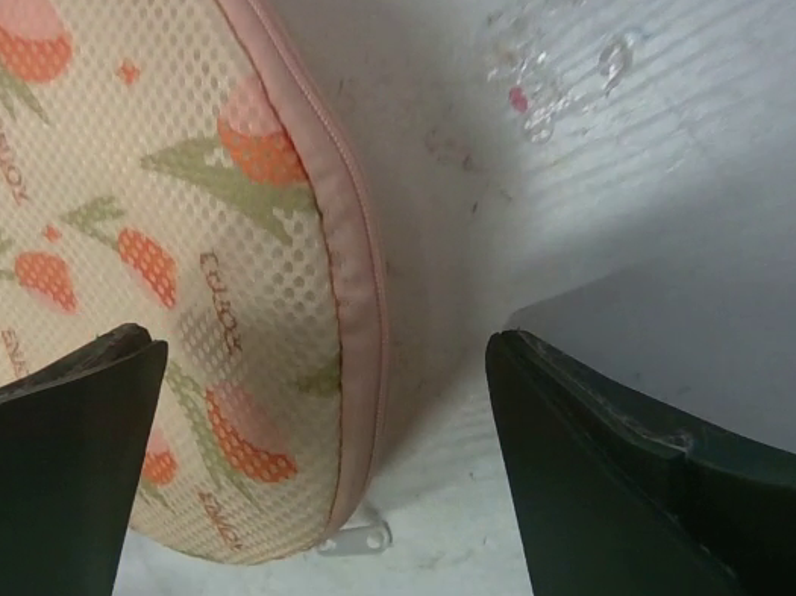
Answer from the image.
**Question:** How far does the fabric at 68,188 sit from the gripper fingertips?
**Answer:** Approximately 7.1 centimetres.

